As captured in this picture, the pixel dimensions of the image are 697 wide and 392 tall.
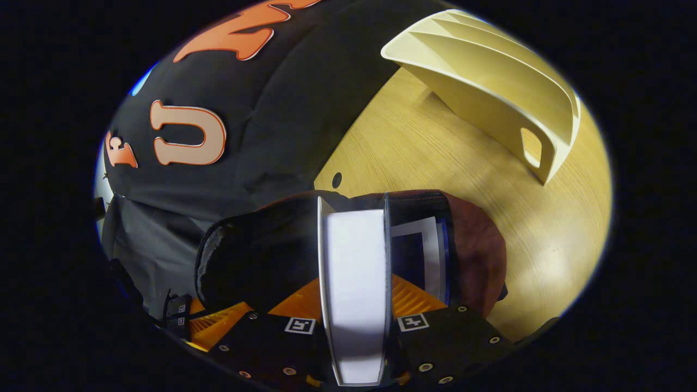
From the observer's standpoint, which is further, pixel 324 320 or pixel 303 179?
pixel 303 179

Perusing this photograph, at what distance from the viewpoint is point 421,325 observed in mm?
57

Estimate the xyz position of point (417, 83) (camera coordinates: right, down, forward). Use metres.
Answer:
(0.171, -0.335, 0.317)

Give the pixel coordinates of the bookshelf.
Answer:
(490, 87)

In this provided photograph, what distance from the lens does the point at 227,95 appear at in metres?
0.270

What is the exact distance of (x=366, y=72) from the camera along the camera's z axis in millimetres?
358

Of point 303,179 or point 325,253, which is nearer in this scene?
point 325,253

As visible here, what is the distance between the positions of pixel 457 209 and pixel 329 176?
45.9cm

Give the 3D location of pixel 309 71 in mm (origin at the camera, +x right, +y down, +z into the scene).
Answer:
(-97, -361, 305)

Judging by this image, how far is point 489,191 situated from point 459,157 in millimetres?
81

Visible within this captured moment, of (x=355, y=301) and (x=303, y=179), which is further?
(x=303, y=179)

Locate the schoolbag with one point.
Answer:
[479, 256]

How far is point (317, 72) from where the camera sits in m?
0.317

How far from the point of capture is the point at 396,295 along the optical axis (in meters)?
0.097

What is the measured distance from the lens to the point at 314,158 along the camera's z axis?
58.7 cm

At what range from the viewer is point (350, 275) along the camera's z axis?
0.285 feet

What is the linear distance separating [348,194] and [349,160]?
119mm

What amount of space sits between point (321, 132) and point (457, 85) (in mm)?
444

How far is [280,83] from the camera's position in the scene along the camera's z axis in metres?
0.309
